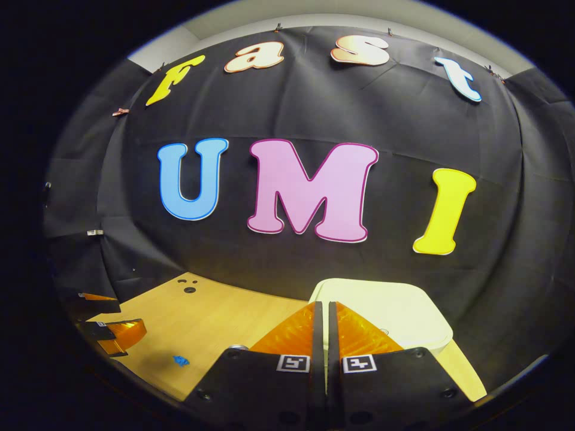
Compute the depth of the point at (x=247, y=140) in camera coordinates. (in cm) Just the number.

53

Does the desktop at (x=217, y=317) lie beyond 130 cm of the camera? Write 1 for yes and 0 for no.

0

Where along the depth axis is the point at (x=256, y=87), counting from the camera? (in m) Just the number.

0.48

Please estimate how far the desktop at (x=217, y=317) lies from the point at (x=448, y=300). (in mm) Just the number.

853

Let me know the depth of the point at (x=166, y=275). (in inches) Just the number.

33

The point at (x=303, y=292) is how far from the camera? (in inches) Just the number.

26

